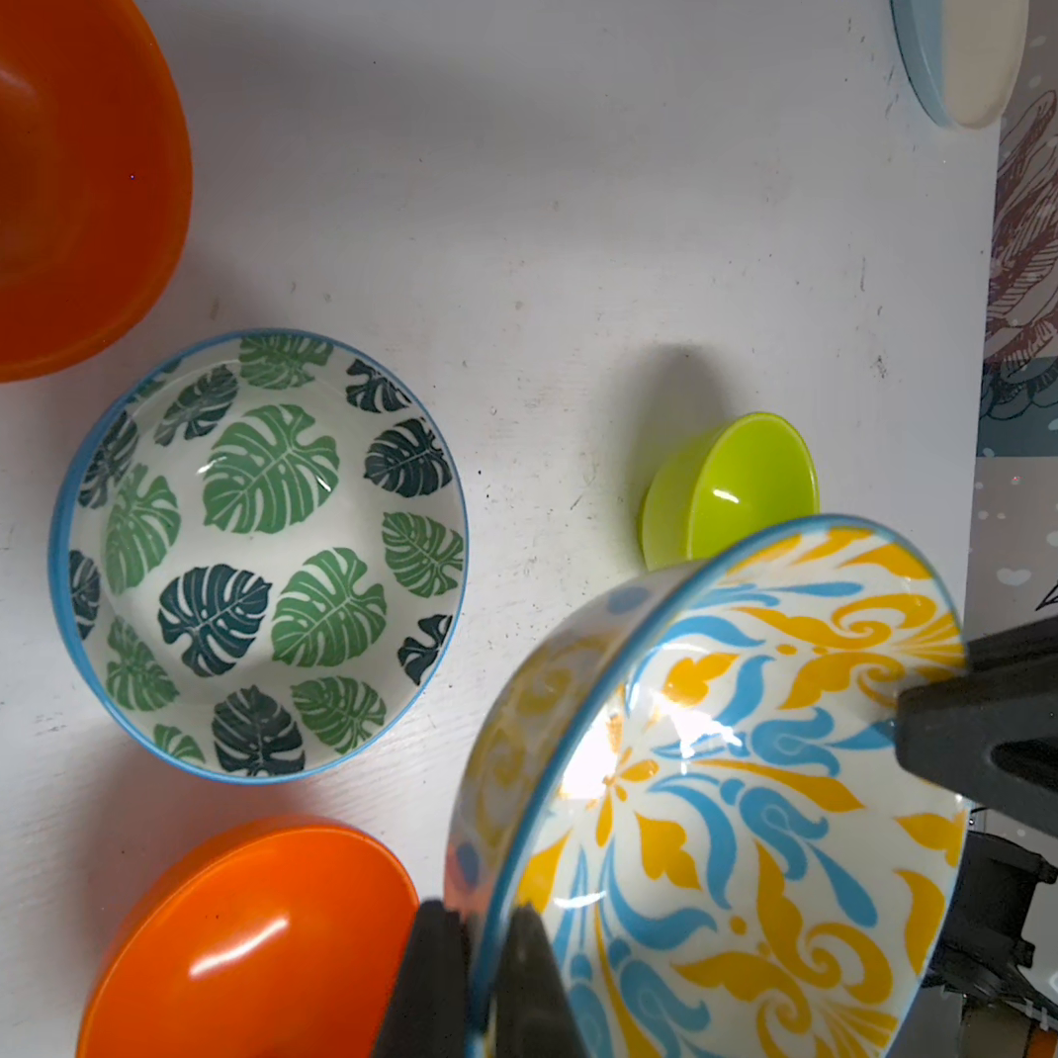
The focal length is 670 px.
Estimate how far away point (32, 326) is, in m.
0.174
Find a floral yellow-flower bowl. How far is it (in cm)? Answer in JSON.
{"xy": [689, 800], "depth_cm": 15.9}
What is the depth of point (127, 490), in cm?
18.8
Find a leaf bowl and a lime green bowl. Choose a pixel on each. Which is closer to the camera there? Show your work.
Leaf bowl: at (261, 519), depth ≈ 22.9 cm
Lime green bowl: at (736, 483), depth ≈ 36.4 cm
Compare the depths: 22.9 < 36.4
Answer: leaf bowl
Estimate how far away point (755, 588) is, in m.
0.132
